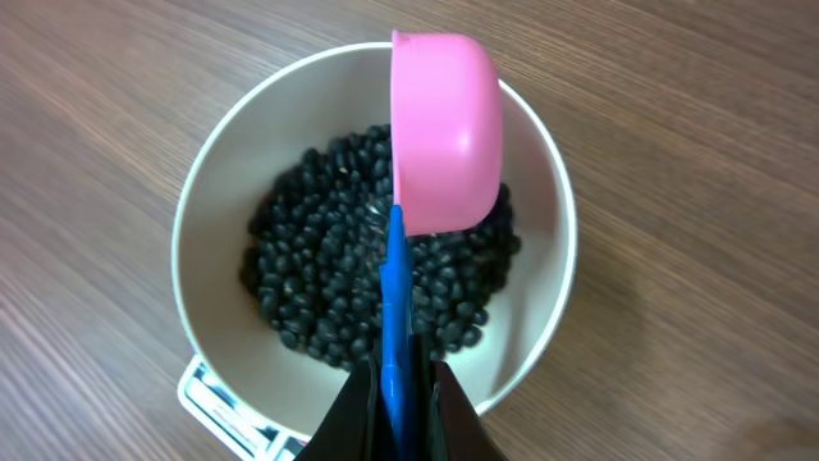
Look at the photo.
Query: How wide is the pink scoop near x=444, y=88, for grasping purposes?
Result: about 3.5 centimeters
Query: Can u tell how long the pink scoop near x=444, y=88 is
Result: about 6.8 centimeters
